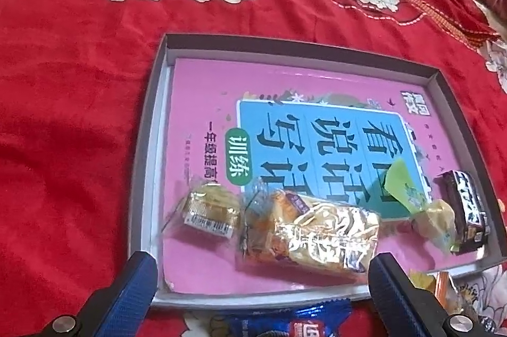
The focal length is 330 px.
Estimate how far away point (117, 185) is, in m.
0.216
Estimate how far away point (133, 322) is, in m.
0.089
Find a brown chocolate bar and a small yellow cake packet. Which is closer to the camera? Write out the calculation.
Brown chocolate bar: at (466, 209), depth ≈ 25.2 cm
Small yellow cake packet: at (207, 212), depth ≈ 20.1 cm
Depths: 20.1 < 25.2
Closer to the camera: small yellow cake packet
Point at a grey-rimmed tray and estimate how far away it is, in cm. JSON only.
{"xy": [149, 145], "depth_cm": 22.9}
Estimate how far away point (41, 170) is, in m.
0.211
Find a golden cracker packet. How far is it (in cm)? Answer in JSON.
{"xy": [309, 238], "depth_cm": 20.0}
